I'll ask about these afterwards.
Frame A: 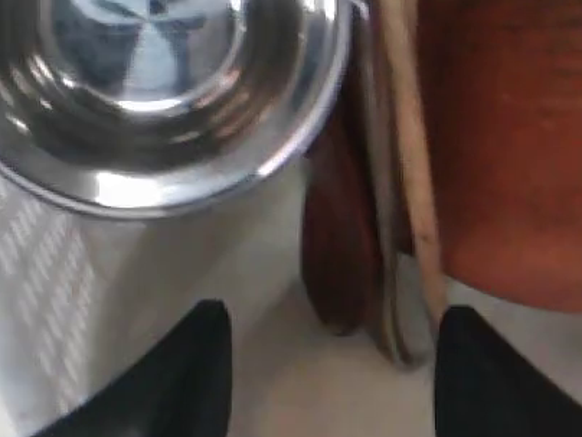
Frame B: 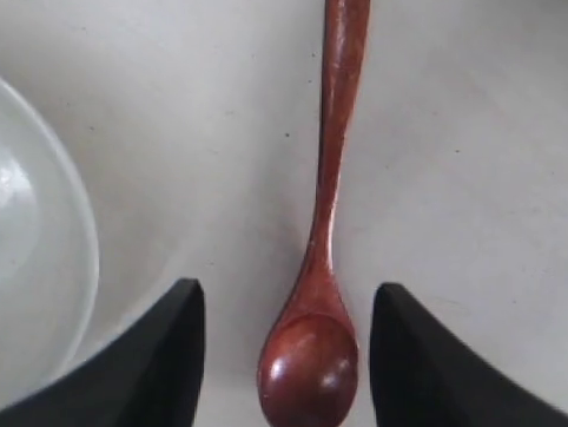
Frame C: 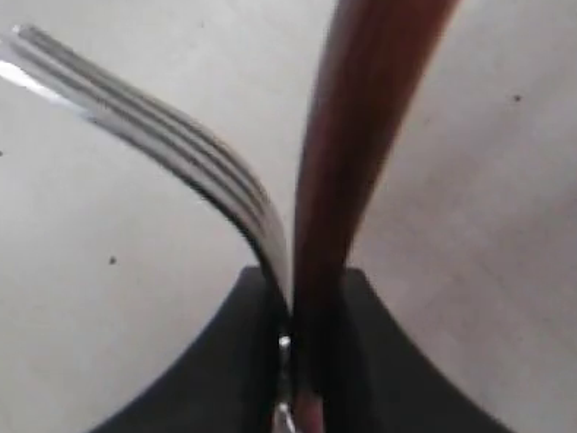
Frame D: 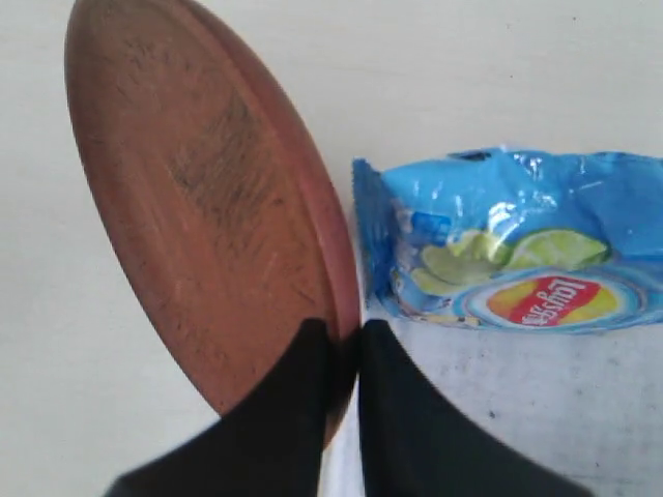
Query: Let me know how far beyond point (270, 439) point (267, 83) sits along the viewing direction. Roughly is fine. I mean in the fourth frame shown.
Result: Close to 3 cm.
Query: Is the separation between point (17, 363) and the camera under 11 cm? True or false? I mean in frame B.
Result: false
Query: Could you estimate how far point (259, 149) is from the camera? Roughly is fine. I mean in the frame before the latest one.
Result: Somewhere near 16 cm.
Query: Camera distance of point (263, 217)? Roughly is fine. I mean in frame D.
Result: The camera is 12 cm from point (263, 217).
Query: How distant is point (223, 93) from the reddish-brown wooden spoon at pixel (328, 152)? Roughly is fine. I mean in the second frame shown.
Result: I'd say 4 cm.
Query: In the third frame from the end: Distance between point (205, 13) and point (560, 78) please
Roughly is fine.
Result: About 13 cm, straight-line.
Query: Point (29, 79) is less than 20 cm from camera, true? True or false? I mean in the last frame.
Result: false
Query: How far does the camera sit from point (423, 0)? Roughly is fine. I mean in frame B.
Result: Somewhere near 20 cm.
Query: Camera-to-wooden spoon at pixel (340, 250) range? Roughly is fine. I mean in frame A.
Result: Depth: 19 cm.
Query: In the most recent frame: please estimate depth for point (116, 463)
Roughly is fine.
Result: 25 cm or so.
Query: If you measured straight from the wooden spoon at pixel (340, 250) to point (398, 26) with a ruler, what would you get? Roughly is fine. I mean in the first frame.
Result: Close to 8 cm.
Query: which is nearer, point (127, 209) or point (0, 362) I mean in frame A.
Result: Point (127, 209) is in front.
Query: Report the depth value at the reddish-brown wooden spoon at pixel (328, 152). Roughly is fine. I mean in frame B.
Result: Maybe 21 cm.
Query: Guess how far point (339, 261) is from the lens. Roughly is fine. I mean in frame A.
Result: Around 20 cm.
